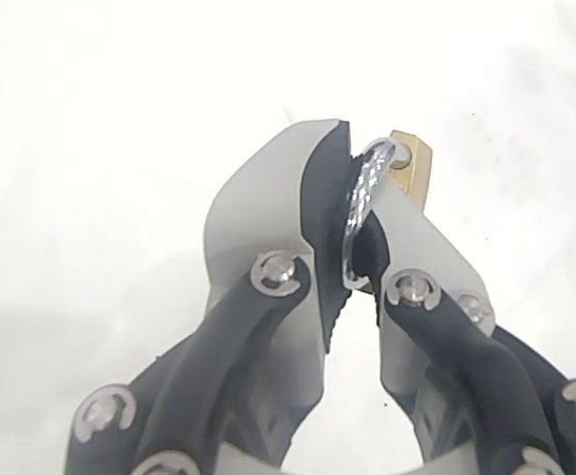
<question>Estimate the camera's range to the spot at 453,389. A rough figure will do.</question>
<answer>roughly 3 in</answer>
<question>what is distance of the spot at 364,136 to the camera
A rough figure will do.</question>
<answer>roughly 13 in</answer>
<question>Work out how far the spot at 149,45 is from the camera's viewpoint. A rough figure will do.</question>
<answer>roughly 11 in</answer>
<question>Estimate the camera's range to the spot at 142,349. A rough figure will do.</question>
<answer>roughly 10 in</answer>
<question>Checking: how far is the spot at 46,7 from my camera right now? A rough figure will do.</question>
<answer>roughly 10 in</answer>
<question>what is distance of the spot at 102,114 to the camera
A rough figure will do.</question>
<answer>roughly 10 in</answer>
